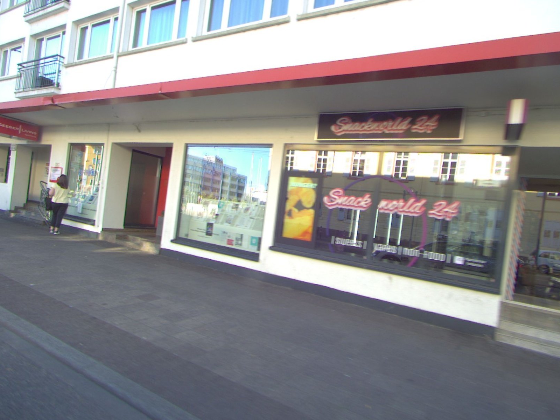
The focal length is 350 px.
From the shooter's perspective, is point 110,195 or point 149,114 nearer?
point 149,114

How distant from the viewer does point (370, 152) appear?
20.7ft

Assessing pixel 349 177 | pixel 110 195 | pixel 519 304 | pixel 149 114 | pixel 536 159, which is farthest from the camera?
pixel 349 177

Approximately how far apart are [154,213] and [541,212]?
1280 centimetres

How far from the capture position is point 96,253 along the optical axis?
811 centimetres

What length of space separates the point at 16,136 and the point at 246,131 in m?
9.03

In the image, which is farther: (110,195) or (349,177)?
(349,177)

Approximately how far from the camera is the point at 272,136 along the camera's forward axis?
7.28 m

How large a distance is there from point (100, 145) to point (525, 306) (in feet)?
38.0

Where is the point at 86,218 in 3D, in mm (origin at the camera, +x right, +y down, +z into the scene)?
(-6084, 259, 10861)

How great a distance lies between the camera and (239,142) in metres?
7.71

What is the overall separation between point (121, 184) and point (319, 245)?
21.6 ft

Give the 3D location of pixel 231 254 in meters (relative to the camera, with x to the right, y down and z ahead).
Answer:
(-1.05, 0.94, 7.52)

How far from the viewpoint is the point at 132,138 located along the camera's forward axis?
9718mm

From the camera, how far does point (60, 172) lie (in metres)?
11.5

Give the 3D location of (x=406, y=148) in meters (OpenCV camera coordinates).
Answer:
(2.15, -1.00, 5.92)

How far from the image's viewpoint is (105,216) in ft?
33.6

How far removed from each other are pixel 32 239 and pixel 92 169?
2779mm

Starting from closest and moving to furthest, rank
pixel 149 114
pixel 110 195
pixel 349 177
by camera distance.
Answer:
pixel 149 114 → pixel 110 195 → pixel 349 177

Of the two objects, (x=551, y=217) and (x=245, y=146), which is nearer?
(x=245, y=146)

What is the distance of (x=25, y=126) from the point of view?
1180 cm

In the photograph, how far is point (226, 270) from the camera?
7.61 metres

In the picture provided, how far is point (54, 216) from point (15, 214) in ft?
14.7
